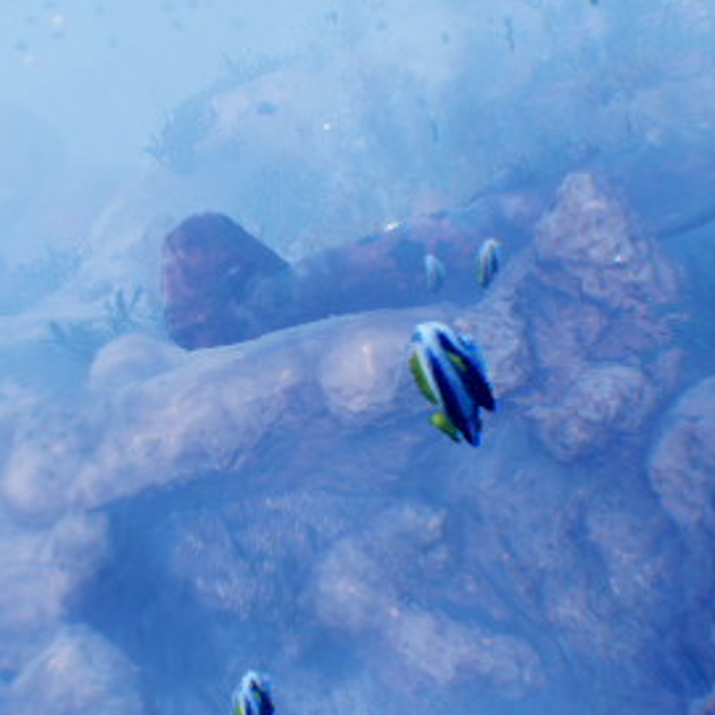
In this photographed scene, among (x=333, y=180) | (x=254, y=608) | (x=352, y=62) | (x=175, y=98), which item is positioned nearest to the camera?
(x=254, y=608)

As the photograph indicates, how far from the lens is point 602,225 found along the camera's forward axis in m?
11.2

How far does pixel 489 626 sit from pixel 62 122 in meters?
46.1

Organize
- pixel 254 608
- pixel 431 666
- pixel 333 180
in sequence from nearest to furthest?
pixel 431 666 < pixel 254 608 < pixel 333 180

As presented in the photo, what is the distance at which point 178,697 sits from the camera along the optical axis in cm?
1445

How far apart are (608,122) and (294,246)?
7.78m

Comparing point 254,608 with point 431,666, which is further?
point 254,608

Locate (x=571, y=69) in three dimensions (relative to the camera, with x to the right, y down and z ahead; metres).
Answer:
(4.99, -6.96, 21.45)

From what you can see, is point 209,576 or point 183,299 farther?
point 209,576

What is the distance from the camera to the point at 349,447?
14057 mm

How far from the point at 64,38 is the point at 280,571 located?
26865mm

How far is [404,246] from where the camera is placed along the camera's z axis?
12.9 metres

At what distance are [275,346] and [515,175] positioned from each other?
183 inches

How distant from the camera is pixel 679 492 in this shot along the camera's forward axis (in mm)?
9801

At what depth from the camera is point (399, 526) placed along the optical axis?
1294cm

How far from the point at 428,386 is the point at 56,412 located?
1288cm

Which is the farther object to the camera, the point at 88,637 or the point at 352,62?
the point at 352,62

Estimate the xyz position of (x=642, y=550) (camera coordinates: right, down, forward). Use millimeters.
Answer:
(3364, 2346, 10836)

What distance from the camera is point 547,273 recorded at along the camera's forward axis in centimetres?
1196

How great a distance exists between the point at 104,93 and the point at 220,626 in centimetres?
4214

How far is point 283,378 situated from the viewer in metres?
13.5

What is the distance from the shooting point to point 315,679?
14.0m

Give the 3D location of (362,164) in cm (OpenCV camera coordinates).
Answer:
(0, -539, 2395)
